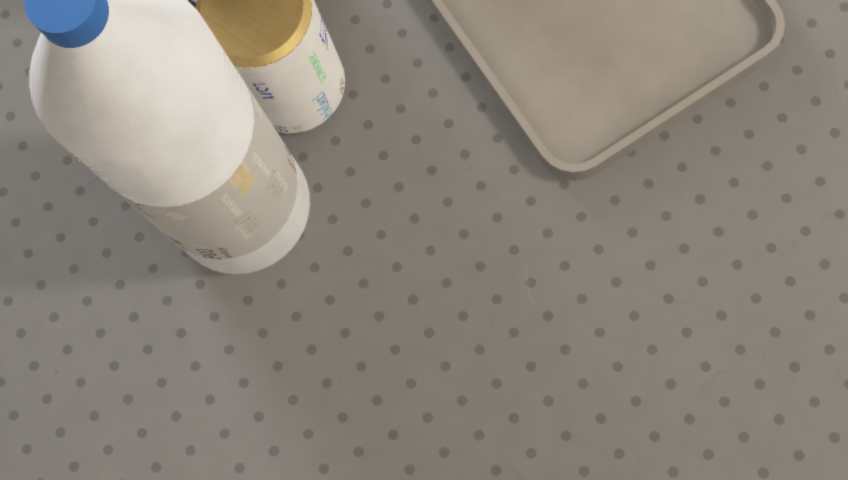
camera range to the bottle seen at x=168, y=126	611 mm
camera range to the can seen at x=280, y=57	745 mm
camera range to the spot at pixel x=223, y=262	811 mm
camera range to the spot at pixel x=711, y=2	849 mm
